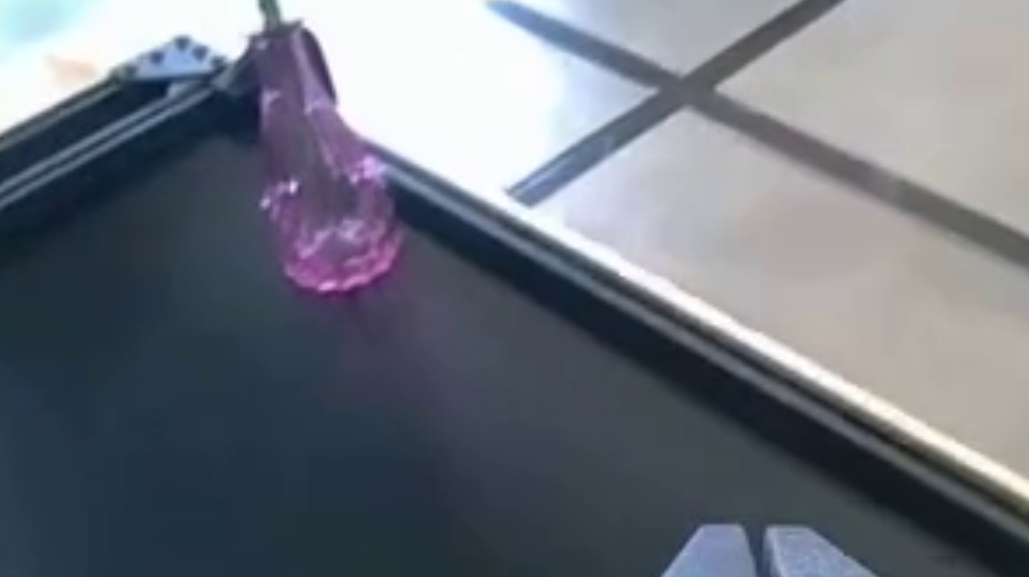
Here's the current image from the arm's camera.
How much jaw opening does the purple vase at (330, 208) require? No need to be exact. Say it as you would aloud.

forty-nine millimetres

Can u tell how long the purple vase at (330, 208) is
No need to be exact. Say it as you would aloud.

one hundred thirty-nine millimetres

